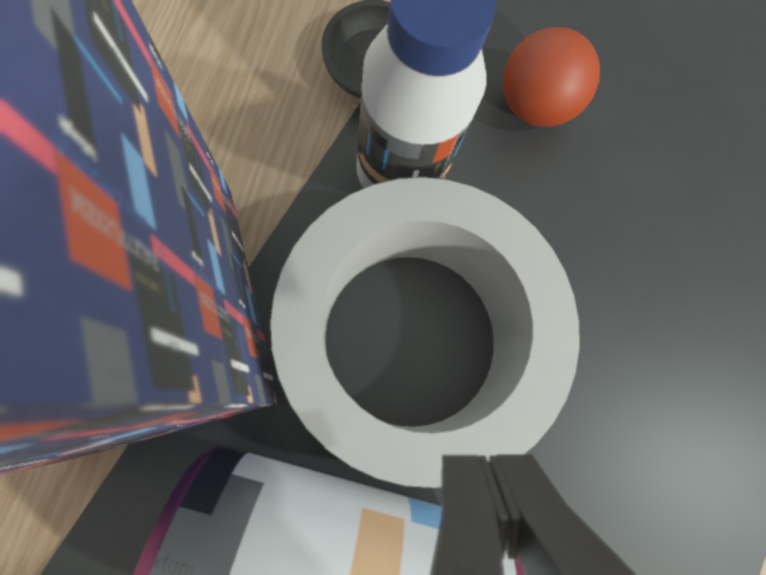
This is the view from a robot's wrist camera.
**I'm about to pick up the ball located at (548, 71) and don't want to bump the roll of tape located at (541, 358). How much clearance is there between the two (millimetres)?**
60

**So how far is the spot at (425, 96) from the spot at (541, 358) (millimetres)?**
98

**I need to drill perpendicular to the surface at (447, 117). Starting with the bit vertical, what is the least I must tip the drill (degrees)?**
68

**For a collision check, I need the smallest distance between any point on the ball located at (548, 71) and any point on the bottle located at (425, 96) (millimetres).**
35

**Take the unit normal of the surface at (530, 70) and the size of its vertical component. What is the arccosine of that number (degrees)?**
50

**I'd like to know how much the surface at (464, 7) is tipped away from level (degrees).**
0

